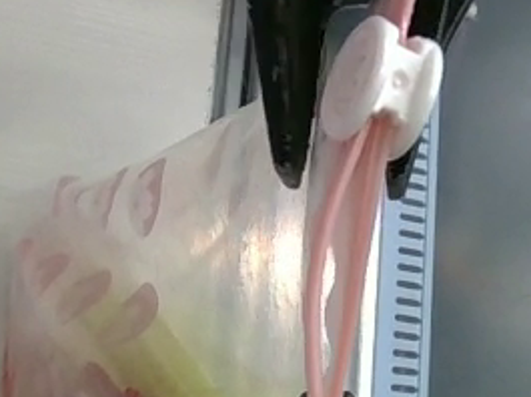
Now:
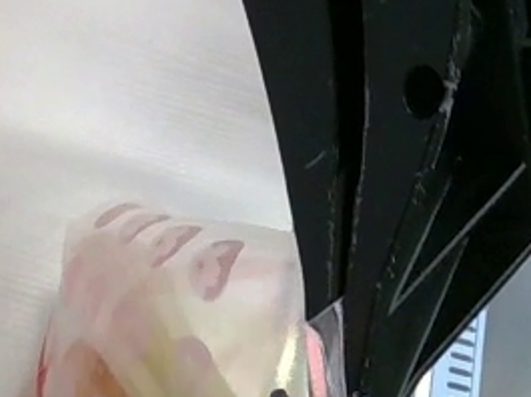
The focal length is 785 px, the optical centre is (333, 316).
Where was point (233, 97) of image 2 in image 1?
out of view
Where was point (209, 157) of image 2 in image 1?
out of view
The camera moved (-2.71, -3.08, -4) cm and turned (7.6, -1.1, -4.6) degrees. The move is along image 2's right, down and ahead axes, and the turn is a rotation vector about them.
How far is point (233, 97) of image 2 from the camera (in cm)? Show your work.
In image 1: out of view, so can't triangulate
Estimated depth ≈ 54.0 cm
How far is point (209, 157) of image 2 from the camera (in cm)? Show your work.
In image 1: out of view, so can't triangulate
Estimated depth ≈ 52.0 cm
